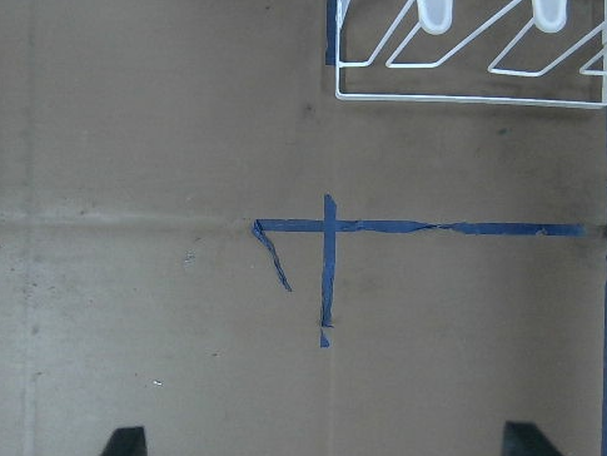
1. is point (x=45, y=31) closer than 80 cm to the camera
yes
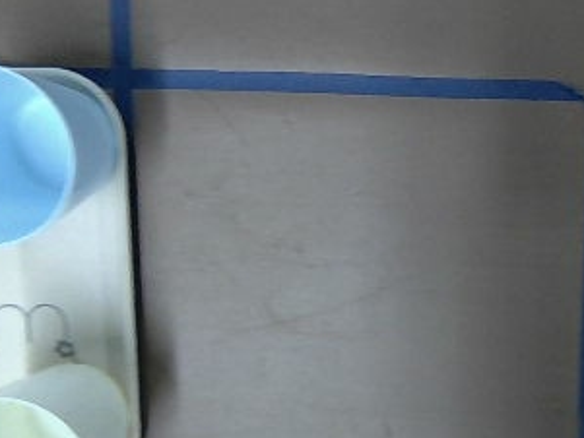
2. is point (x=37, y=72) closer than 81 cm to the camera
yes
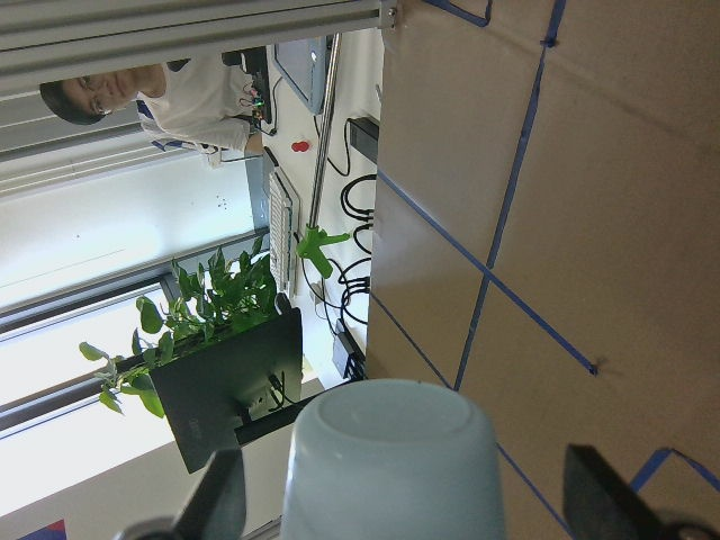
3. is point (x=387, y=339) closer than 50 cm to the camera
no
